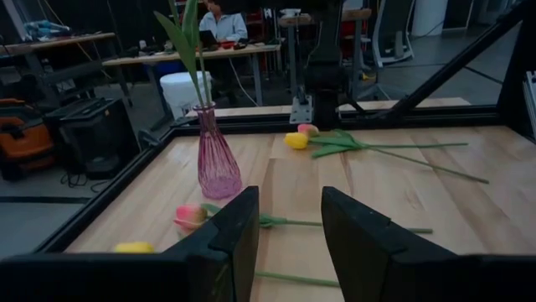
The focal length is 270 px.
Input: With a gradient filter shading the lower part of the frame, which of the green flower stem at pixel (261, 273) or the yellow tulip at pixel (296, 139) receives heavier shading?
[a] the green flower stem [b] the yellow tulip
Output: a
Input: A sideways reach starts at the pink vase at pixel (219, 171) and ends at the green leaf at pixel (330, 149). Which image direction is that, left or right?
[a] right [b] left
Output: a
